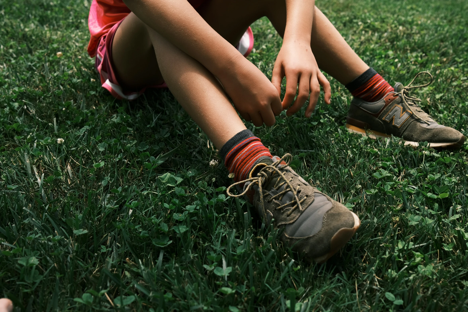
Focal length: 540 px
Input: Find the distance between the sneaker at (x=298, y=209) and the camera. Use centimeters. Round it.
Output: around 88 centimetres
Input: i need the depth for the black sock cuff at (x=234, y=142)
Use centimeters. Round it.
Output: around 93 centimetres
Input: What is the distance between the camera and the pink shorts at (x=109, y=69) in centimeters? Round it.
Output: around 123 centimetres
